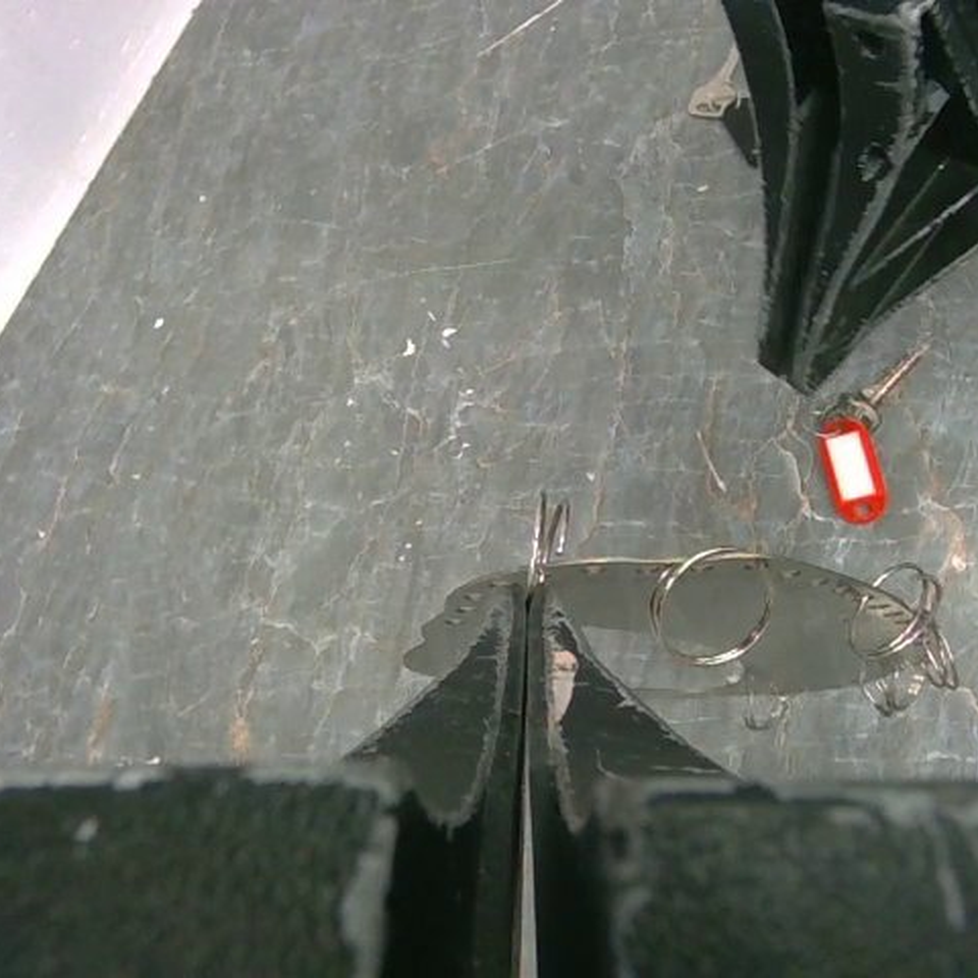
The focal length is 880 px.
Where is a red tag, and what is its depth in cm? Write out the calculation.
Pixel: (846, 439)
Edges: (838, 421), (868, 523)
Apparent span = √((868 - 838)² + (523 - 421)²) = 106 px
True span ≈ 4.8 cm
Distance = focal length · true span / apparent span = 880 · 4.8 / 106 = 39.8 cm
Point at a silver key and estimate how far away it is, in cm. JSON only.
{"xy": [714, 96], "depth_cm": 48.4}
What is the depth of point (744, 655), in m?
0.384
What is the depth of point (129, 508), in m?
0.543
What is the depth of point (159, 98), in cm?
67.4
